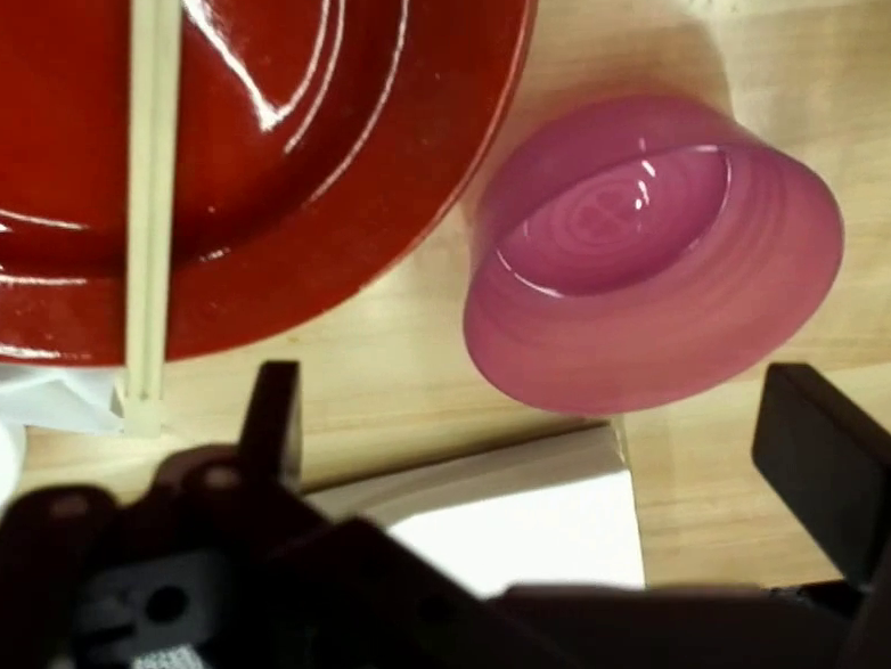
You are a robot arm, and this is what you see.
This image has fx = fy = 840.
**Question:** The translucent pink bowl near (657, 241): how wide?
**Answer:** Best guess: 0.114 m.

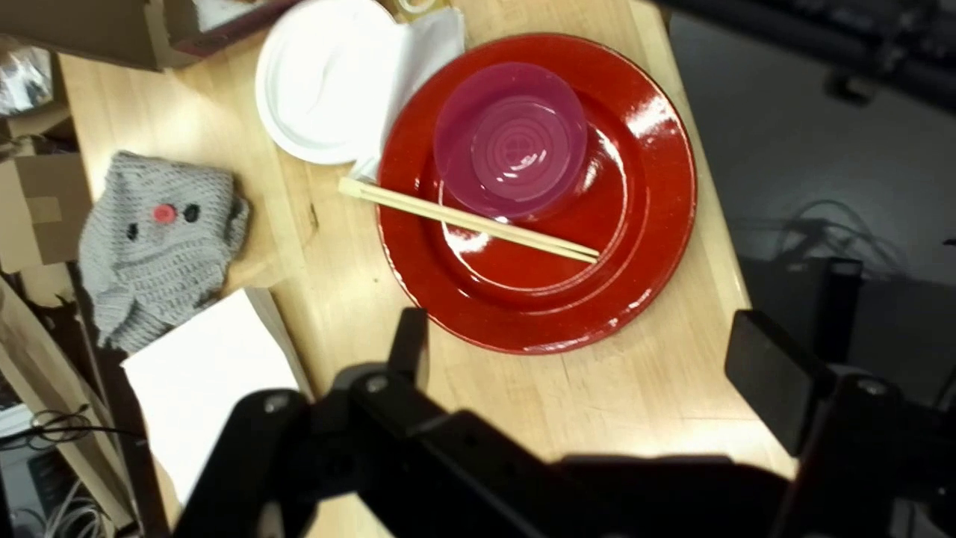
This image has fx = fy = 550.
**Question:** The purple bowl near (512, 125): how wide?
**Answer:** Best guess: 0.124 m.

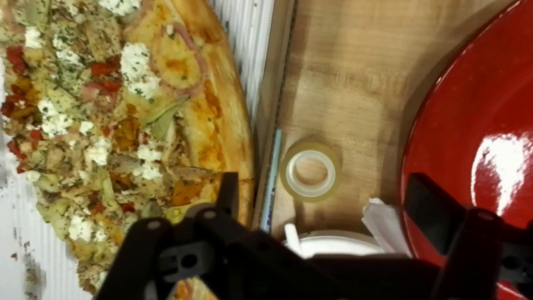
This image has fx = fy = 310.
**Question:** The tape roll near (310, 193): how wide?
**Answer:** Best guess: 0.046 m.

